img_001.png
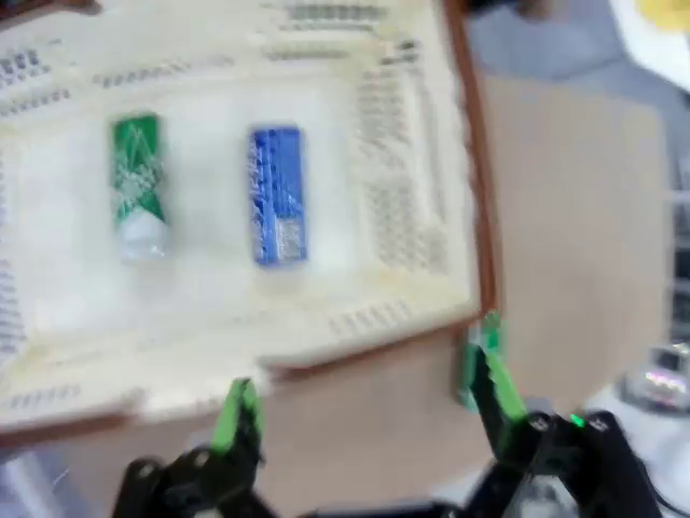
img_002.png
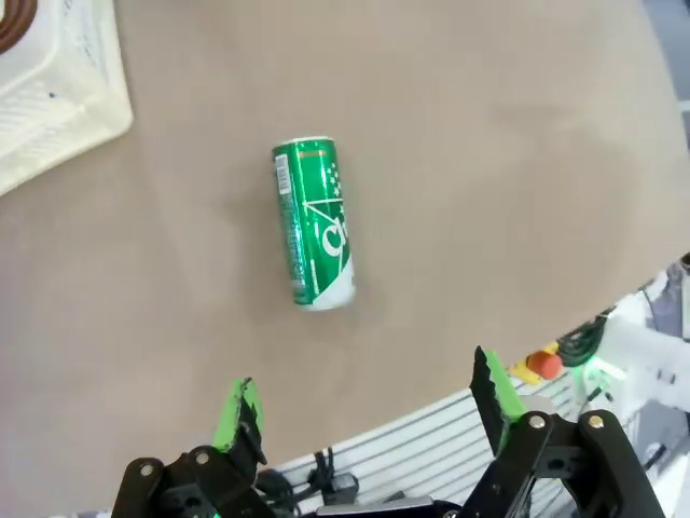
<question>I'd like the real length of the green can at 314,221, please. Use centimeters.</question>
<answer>I'd guess 13.4 cm.</answer>
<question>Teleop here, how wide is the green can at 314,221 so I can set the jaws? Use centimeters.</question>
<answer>It's about 5.0 cm across.</answer>
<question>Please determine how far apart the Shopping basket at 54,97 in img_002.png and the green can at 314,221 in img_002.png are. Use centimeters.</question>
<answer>Around 20.6 cm.</answer>
